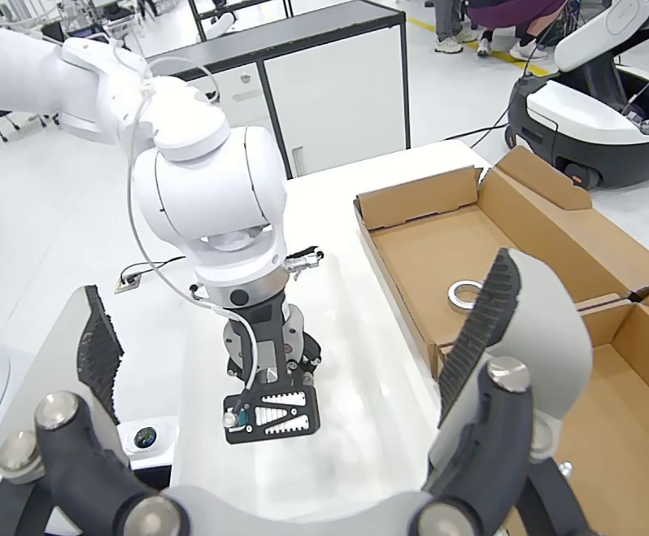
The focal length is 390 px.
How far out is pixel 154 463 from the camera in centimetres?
43.1

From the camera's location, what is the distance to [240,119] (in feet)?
3.321

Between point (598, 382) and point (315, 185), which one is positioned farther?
point (315, 185)

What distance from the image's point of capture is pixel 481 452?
7.0cm

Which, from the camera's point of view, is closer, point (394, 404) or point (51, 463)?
point (51, 463)

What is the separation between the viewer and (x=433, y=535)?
57 mm

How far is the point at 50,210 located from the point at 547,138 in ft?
9.469

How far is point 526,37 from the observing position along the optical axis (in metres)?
2.998

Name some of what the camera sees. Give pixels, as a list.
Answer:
- ring (463,293)

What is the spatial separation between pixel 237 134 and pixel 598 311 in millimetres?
402

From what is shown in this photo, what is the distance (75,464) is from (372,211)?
2.023ft

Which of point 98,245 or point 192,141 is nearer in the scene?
point 192,141

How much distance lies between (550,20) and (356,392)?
3.440 metres

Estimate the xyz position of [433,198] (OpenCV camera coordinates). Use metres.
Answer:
(0.177, -0.117, 0.667)

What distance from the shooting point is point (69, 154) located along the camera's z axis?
3.190 m

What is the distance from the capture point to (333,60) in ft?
3.168

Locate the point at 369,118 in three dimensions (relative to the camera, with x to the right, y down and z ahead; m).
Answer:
(0.114, -0.415, 1.082)

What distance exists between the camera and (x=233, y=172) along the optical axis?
263 mm
